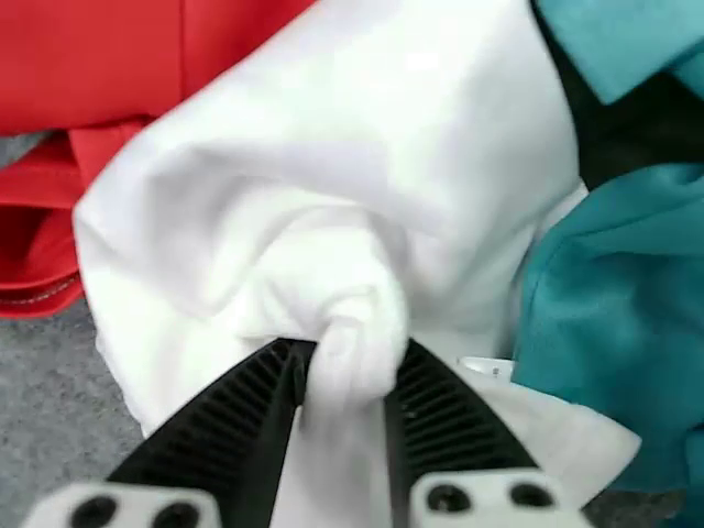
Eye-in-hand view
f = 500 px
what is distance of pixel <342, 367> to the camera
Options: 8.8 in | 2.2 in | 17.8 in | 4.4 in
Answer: 4.4 in
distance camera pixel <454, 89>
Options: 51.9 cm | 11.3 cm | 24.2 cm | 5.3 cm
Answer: 11.3 cm
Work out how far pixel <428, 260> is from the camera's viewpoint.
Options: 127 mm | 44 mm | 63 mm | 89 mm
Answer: 127 mm
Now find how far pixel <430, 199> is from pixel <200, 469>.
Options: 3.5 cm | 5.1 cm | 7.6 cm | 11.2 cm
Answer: 7.6 cm
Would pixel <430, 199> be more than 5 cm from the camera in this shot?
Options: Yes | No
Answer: Yes
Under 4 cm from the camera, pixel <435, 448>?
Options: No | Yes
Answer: No
